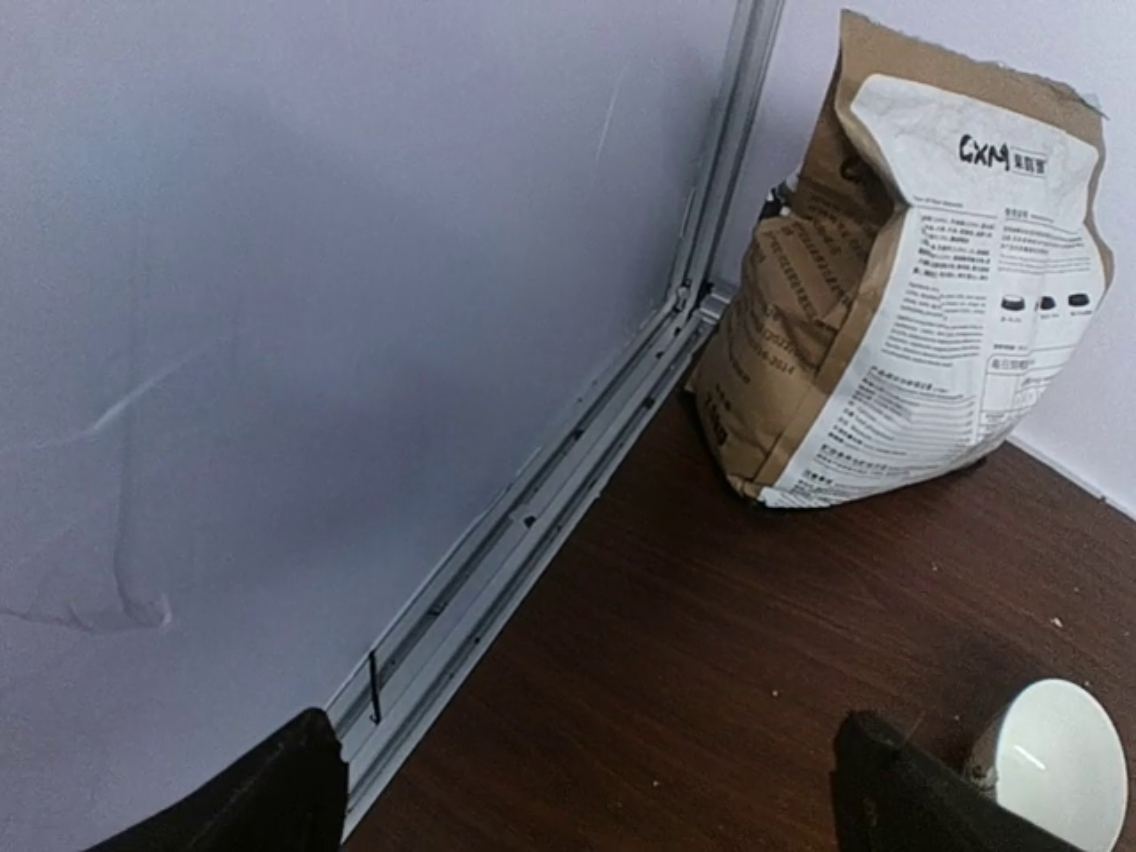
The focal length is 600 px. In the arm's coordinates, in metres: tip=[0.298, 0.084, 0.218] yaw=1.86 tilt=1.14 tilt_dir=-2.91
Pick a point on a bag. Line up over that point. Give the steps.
Bag: pixel (929, 279)
Going straight down, the gripper lands at: (533, 830)
Error right in the image ≈ 0.170 m
Error up in the image ≈ 0.208 m
Image right, in the arm's axes = (cos(yaw), sin(yaw)) = (cos(1.86), sin(1.86)) = (-0.285, 0.958)
Image up, in the arm's axes = (-sin(yaw), cos(yaw)) = (-0.958, -0.285)
Move = error right × image right + error up × image up = 0.170 × (-0.285, 0.958) + 0.208 × (-0.958, -0.285) = (-0.248, 0.104) m
Target = tip + move = (0.298, 0.084) + (-0.248, 0.104) = (0.050, 0.188) m
Length of the move = √((-0.248)² + 0.104²) = 0.269 m
Lined up to begin with (within 0.02 m)? 0.269 ≥ 0.02, so no
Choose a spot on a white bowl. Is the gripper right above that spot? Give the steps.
White bowl: pixel (1048, 758)
Going straight down, the gripper lands at: (533, 830)
Error right in the image ≈ 0.288 m
Error up in the image ≈ 0.002 m
Image right, in the arm's axes = (cos(yaw), sin(yaw)) = (cos(1.86), sin(1.86)) = (-0.285, 0.958)
Image up, in the arm's axes = (-sin(yaw), cos(yaw)) = (-0.958, -0.285)
Move = error right × image right + error up × image up = 0.288 × (-0.285, 0.958) + 0.002 × (-0.958, -0.285) = (-0.084, 0.275) m
Target = tip + move = (0.298, 0.084) + (-0.084, 0.275) = (0.214, 0.359) m
Length of the move = √((-0.084)² + 0.275²) = 0.288 m
Lined up (within 0.02 m)? 0.288 ≥ 0.02, so no
